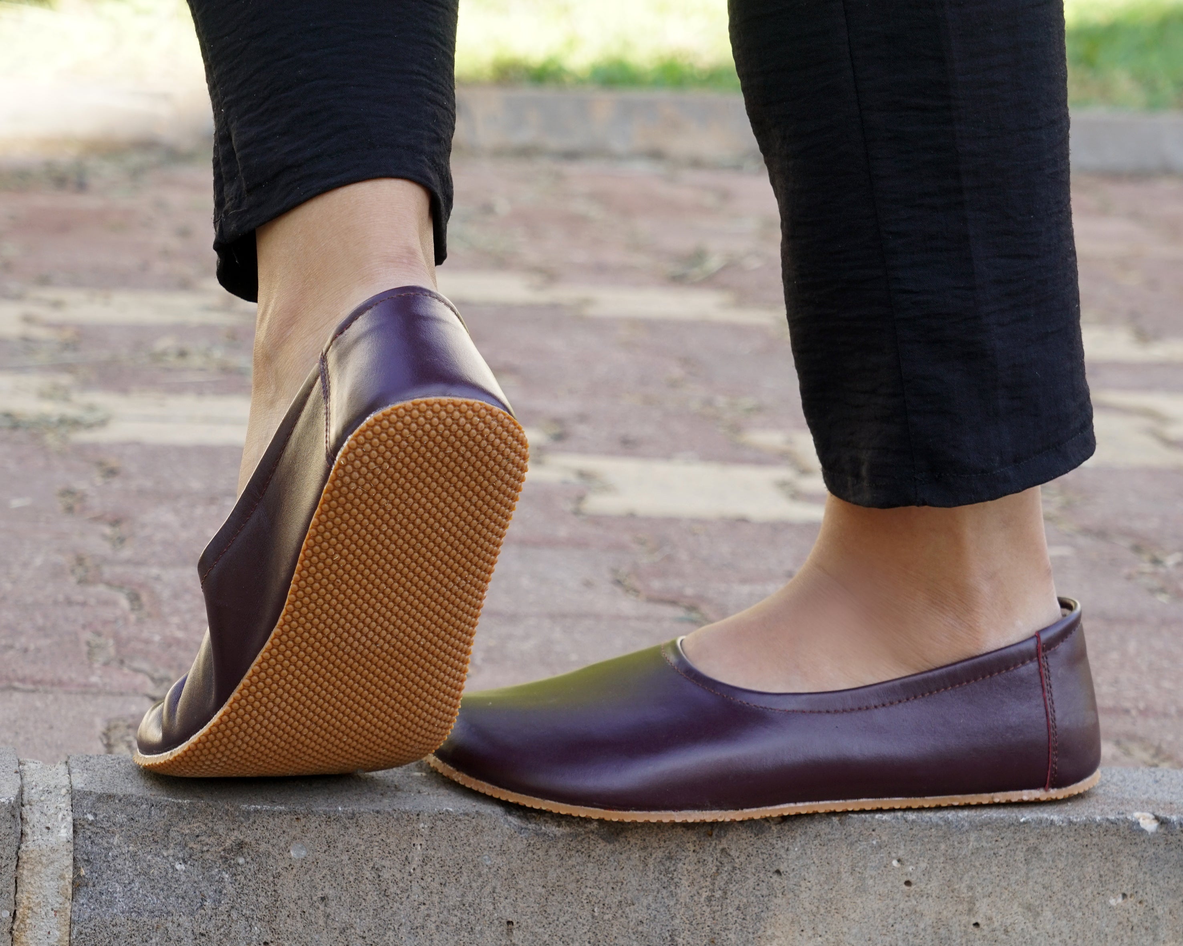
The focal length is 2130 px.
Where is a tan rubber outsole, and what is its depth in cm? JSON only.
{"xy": [763, 812], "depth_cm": 79.2}
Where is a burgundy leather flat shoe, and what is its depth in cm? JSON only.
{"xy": [783, 735], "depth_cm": 79.0}
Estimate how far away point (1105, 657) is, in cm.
105.7
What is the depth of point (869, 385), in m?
0.771
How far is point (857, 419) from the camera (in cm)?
78.0
